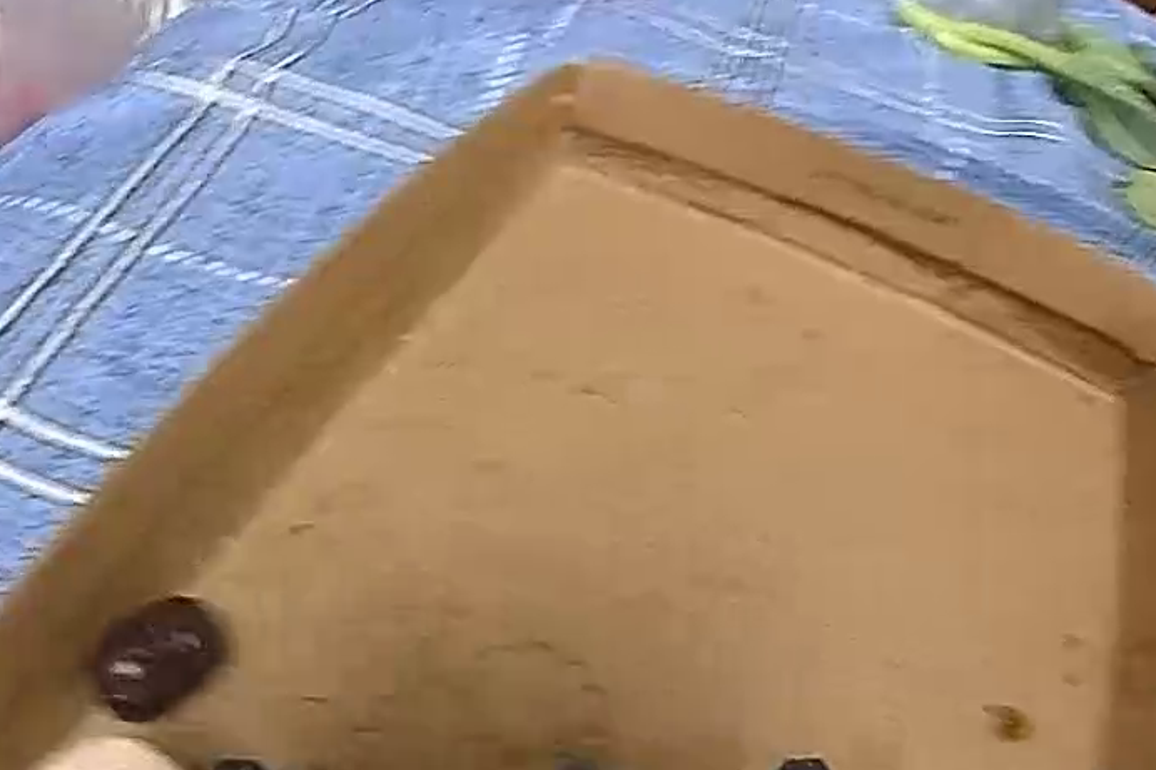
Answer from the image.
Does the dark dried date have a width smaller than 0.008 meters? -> no
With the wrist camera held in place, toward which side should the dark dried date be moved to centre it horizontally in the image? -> right
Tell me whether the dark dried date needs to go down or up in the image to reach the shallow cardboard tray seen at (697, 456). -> up
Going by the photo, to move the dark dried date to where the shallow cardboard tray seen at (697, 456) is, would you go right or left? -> right
